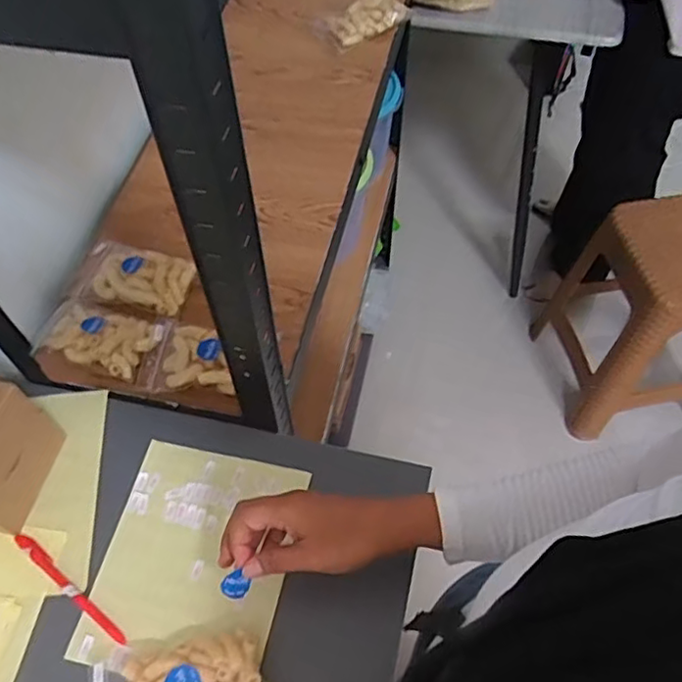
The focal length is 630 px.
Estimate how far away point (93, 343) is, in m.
0.681
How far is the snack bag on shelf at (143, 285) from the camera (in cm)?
73.4
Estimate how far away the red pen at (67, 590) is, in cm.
55.5
